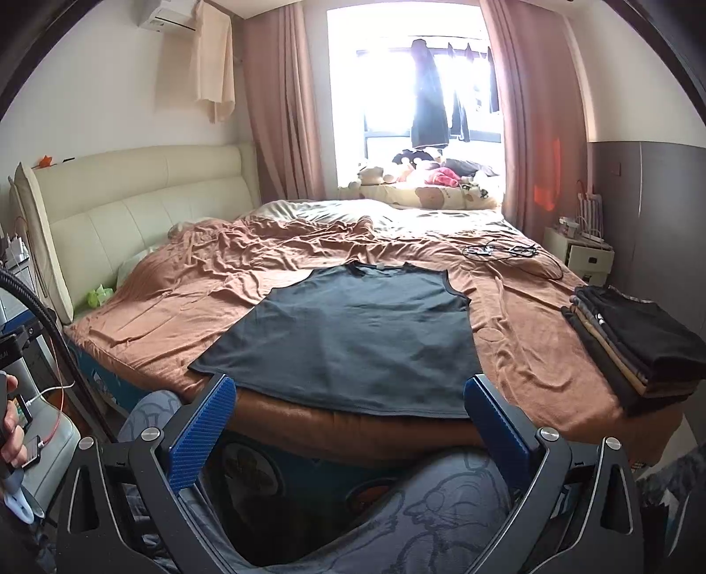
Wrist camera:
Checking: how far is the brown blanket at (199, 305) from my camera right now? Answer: Around 570 millimetres.
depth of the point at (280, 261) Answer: Around 832 millimetres.
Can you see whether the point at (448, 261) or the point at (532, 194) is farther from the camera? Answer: The point at (532, 194).
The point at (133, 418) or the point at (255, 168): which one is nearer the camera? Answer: The point at (133, 418).
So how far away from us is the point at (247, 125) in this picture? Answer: Around 1732 millimetres.
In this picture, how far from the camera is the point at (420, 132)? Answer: Around 1865 millimetres.
